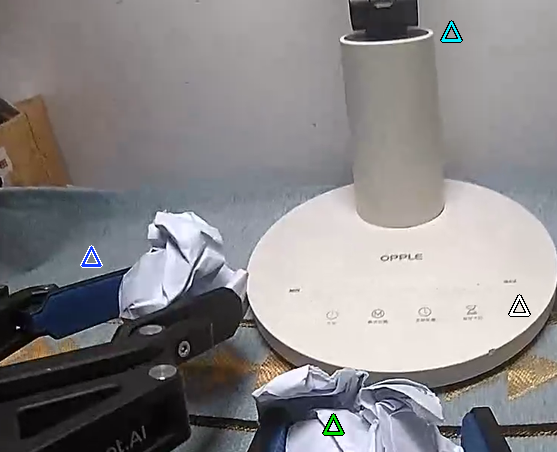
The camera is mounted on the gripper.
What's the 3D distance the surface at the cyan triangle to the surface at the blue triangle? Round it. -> 28 cm
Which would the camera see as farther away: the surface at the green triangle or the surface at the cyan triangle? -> The surface at the cyan triangle
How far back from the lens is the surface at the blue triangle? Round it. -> 32 cm
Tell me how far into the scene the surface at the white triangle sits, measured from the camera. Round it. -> 17 cm
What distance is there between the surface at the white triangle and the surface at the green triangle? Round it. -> 12 cm
